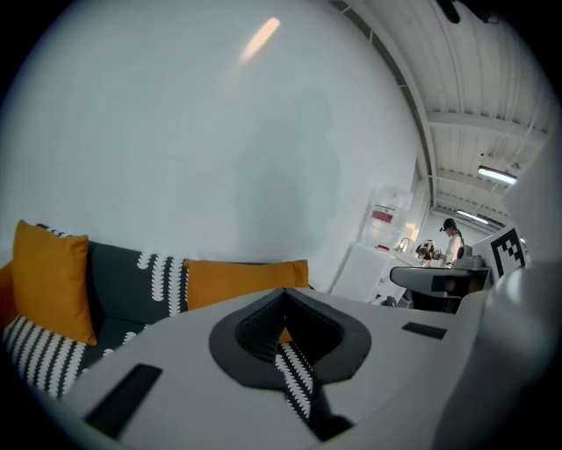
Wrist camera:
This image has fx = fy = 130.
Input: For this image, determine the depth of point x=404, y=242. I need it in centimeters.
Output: Approximately 132.5cm
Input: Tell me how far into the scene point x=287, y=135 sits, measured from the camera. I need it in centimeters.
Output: Approximately 50.1cm
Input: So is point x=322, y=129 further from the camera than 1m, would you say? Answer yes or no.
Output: No
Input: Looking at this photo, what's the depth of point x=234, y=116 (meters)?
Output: Approximately 0.386m
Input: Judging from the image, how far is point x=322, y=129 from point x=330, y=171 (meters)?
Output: Approximately 0.221m
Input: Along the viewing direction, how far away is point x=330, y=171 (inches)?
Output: Approximately 26.2in
